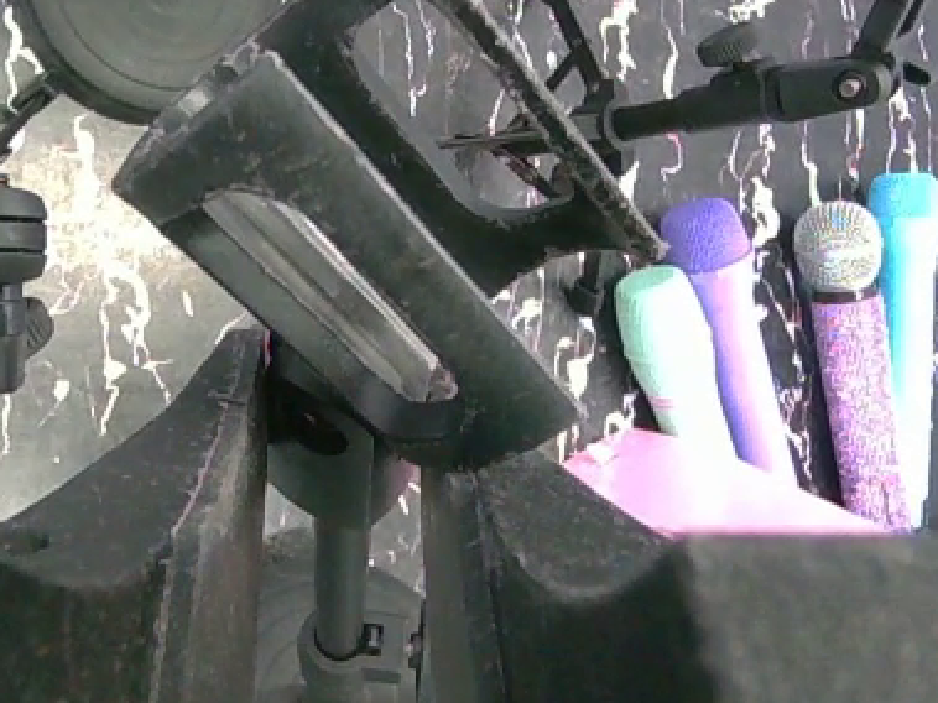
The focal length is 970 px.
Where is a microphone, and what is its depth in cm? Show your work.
Location: (835, 236)
Endpoints: (819, 370), (890, 363)
Size in the image = √((890 - 819)² + (370 - 363)²) = 71 px
Actual size ≈ 4.2 cm
Distance from the camera = focal length · actual size / size in the image = 970 · 4.2 / 71 = 57.4 cm
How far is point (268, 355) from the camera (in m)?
0.133
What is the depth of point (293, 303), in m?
0.106
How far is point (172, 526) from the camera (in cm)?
7.8
